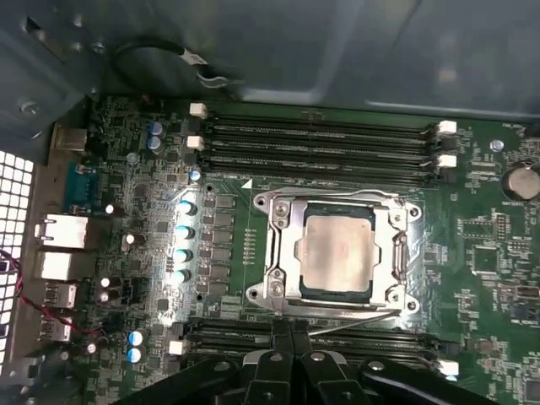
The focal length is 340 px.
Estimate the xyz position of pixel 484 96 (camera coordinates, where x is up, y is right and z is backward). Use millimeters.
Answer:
(62, 123, -188)

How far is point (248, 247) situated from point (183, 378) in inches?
4.31

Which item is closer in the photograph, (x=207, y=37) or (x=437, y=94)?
(x=207, y=37)

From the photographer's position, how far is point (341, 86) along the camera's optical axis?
0.189 m

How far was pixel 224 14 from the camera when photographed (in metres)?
0.140

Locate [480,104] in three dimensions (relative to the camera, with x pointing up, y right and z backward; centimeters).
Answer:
(6.0, 12.6, -19.6)

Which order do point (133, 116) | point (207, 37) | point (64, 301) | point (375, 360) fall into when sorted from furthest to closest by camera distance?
point (133, 116) → point (64, 301) → point (207, 37) → point (375, 360)

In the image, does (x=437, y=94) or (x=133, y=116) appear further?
(x=133, y=116)

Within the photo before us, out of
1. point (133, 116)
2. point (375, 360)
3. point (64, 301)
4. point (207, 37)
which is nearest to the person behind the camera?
point (375, 360)

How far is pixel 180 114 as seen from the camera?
0.695 feet

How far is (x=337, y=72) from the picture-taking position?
0.576 ft

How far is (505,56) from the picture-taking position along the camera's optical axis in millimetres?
149

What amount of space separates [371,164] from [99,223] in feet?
0.539

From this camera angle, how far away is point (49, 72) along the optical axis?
140mm

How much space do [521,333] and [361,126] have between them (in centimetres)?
15.6

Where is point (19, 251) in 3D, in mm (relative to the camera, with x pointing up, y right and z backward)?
(-22, -123, -164)

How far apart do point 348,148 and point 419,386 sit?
14.2cm

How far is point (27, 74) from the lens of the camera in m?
0.132

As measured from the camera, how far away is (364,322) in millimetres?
195

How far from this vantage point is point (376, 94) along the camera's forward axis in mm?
196

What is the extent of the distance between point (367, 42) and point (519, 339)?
0.627ft

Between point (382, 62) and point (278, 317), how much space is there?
14.7 centimetres

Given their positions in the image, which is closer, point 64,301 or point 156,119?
point 64,301
